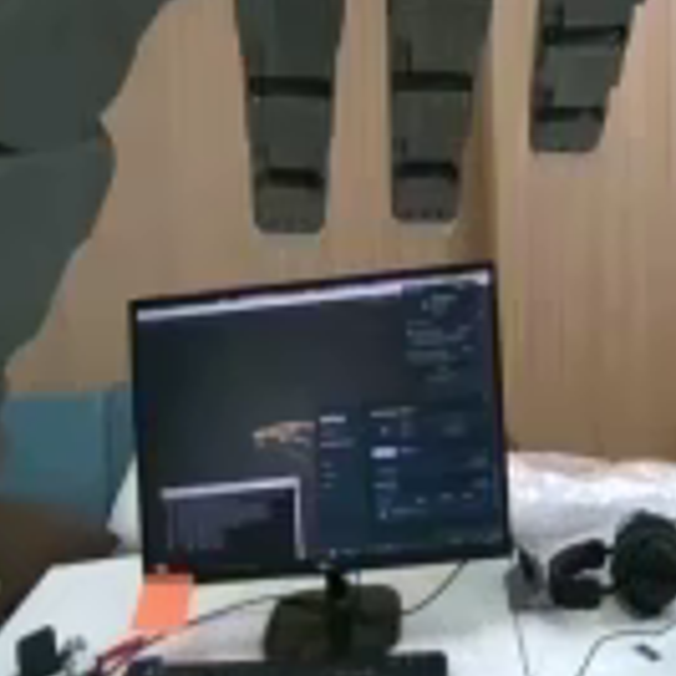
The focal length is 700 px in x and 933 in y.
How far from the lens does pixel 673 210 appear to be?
2656 millimetres

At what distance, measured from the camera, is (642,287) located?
2.661 metres

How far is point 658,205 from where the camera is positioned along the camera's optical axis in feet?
8.688

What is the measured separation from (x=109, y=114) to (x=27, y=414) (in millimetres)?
882

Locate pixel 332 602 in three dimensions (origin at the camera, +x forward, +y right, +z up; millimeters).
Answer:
(1080, -6, -311)

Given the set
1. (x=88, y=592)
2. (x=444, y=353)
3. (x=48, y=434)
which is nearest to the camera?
(x=444, y=353)

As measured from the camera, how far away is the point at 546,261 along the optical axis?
8.640ft

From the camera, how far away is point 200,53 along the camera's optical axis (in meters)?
2.710

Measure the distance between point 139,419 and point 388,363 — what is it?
373 millimetres

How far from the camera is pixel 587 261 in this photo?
2.640 meters

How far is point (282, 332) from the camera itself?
103.8 centimetres

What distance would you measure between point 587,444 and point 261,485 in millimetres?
2005

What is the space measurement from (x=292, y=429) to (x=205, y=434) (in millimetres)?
128

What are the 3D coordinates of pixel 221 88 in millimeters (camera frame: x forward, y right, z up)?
(2721, -434, 707)

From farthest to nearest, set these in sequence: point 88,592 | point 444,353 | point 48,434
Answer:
point 48,434 → point 88,592 → point 444,353

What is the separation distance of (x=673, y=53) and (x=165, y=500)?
2.456 meters

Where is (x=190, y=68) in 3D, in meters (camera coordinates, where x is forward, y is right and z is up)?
(2.715, -0.545, 0.760)

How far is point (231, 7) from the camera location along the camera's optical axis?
8.841 feet

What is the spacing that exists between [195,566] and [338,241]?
1.819m

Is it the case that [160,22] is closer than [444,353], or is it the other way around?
[444,353]

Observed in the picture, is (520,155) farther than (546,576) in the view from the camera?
Yes

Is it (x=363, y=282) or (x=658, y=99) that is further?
(x=658, y=99)

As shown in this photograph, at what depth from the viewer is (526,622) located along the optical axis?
39.36 inches
